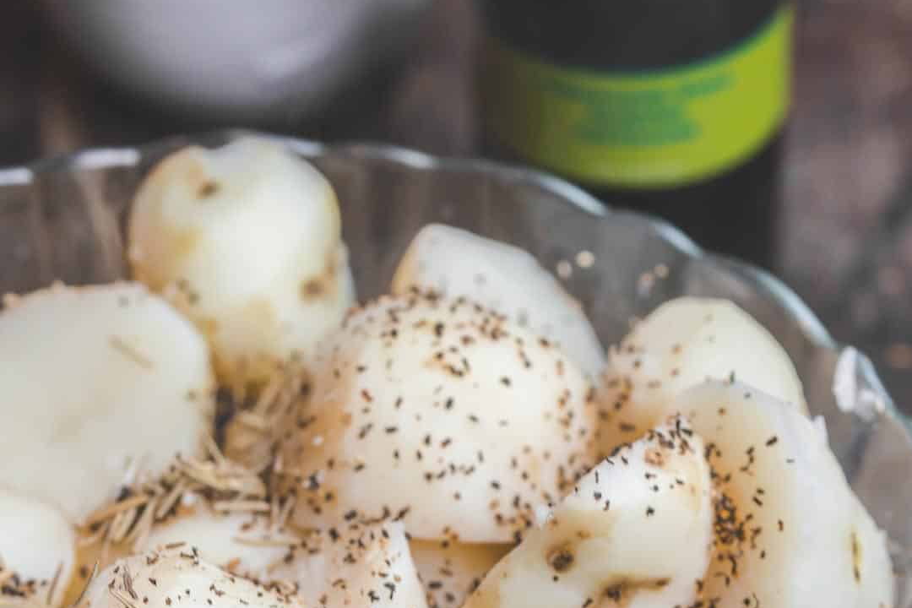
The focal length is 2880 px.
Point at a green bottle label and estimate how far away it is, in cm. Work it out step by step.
Position in the image: (644, 113)
Edges: (490, 125), (787, 100)
Span in the image = sqrt((787 - 490)^2 + (125 - 100)^2) = 298 px
Physical span: about 6.7 cm
Depth = focal length * physical span / span in the image = 2880 * 6.7 / 298 = 64.8 cm
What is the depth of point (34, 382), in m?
0.51
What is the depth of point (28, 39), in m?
0.73
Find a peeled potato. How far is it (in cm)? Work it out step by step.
Position in the image: (438, 421)
Edges: (292, 427), (593, 415)
Span in the image = sqrt((593 - 292)^2 + (427 - 415)^2) = 301 px
Physical span: about 5.2 cm
Depth = focal length * physical span / span in the image = 2880 * 5.2 / 301 = 49.8 cm
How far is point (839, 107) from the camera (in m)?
0.71
